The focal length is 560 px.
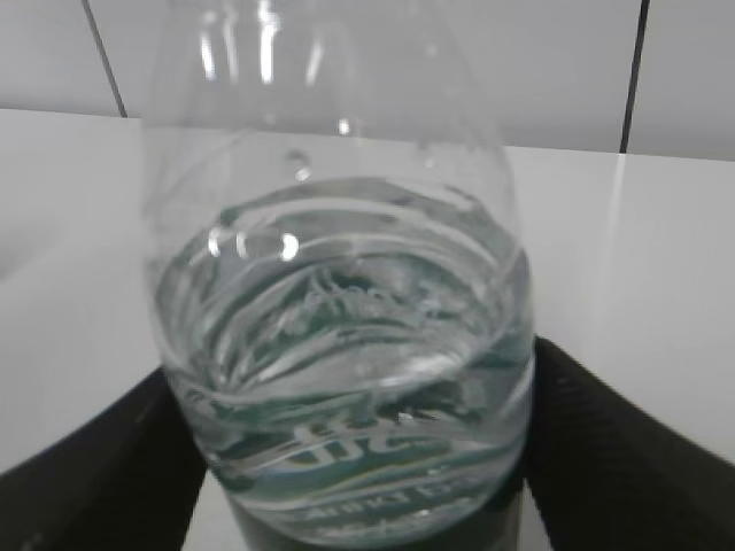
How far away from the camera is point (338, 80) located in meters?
0.39

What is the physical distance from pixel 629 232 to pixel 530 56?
133mm

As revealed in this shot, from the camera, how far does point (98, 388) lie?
0.22 m

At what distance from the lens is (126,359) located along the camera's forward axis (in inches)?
9.28

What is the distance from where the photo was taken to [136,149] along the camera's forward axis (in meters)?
0.42

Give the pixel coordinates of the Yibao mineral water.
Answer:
(346, 346)

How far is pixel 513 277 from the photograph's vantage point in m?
0.25

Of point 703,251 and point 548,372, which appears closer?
point 548,372

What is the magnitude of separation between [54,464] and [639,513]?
7.6 cm

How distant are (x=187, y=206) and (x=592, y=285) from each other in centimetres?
23.4

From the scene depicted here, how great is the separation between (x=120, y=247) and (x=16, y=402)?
4.28 inches

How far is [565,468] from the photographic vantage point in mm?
95

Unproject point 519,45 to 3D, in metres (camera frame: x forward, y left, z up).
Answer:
(0.340, -0.089, 0.125)

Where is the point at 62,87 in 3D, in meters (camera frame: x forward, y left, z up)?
(0.518, 0.281, 0.152)

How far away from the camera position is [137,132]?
45.5 centimetres

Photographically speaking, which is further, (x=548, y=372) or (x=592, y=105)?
(x=592, y=105)

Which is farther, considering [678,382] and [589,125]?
[589,125]

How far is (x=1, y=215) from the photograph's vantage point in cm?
35.9
